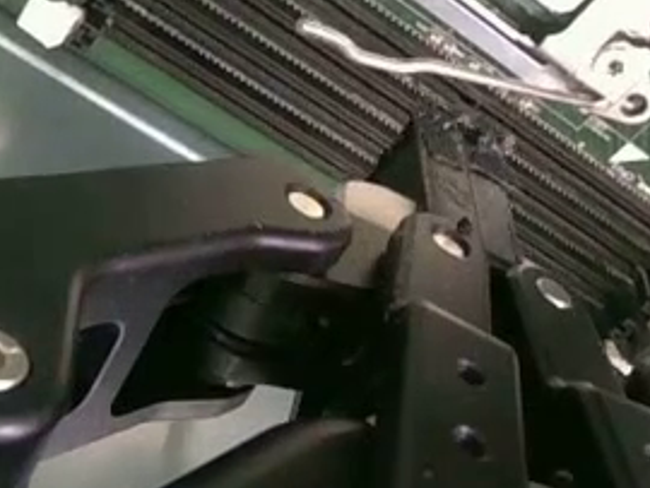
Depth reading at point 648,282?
Around 21.7 cm
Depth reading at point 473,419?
Around 8.5 cm
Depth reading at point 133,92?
Around 20.3 cm
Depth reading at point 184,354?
Around 10.8 cm
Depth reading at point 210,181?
Around 10.5 cm
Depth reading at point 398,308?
Around 10.0 cm
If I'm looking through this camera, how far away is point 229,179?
Around 10.7 cm
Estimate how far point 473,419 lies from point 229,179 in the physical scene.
Around 4.0 cm
